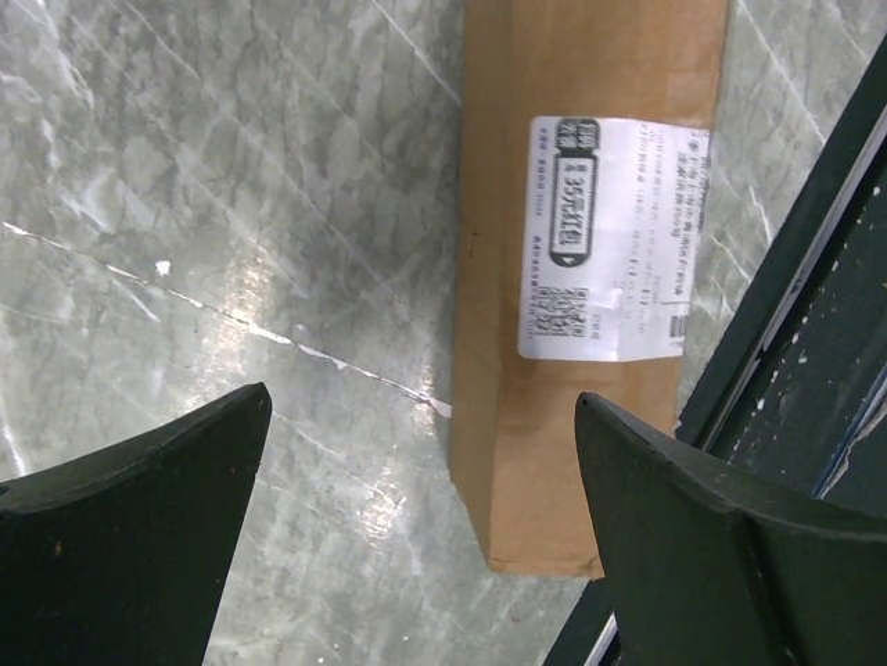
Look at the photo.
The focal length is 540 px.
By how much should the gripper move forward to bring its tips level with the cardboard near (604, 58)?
About 3.4 inches
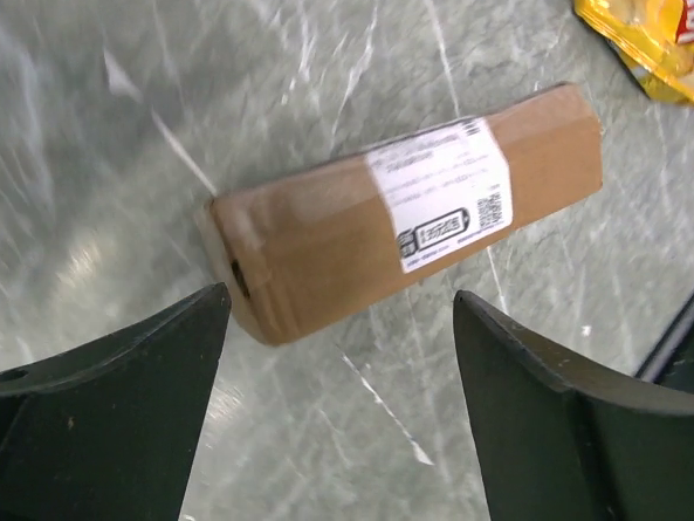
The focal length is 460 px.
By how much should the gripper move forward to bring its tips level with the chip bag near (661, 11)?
About 12.2 inches
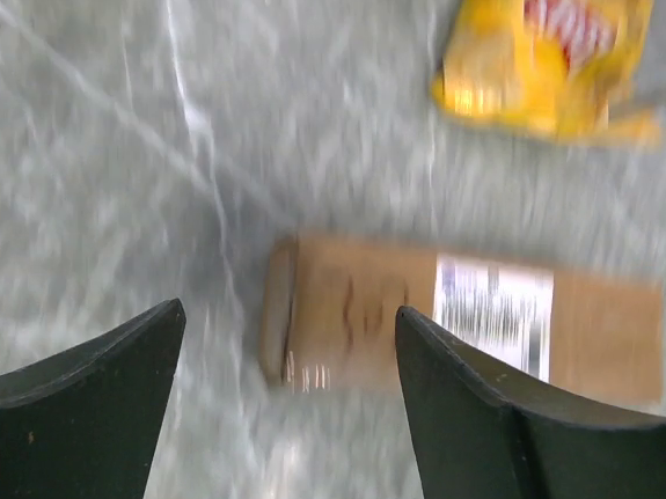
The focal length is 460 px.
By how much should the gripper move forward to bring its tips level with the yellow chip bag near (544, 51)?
About 9.2 inches
